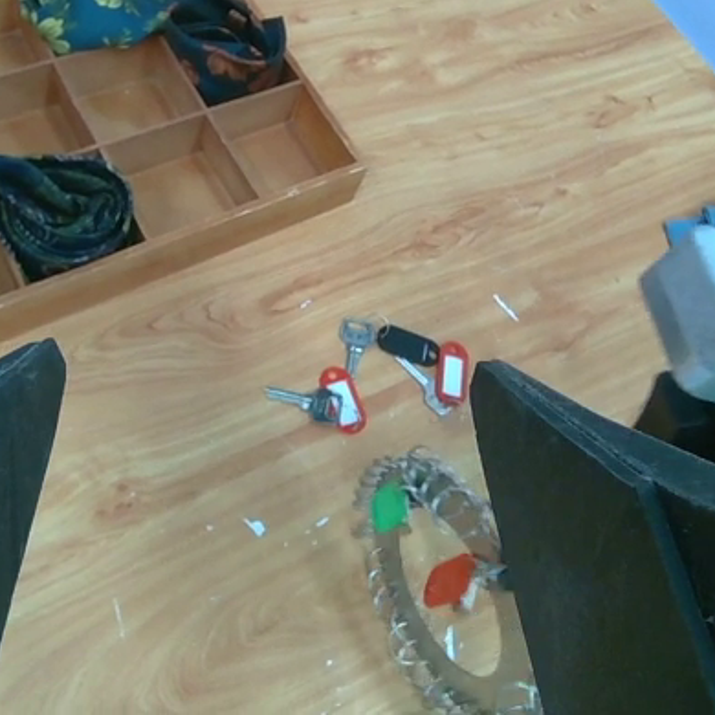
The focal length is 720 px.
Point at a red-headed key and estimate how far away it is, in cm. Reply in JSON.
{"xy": [338, 380], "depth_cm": 49.2}
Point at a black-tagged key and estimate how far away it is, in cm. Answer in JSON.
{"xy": [395, 340], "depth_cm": 51.0}
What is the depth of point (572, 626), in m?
0.099
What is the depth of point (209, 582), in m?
0.420
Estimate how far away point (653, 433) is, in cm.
22.8
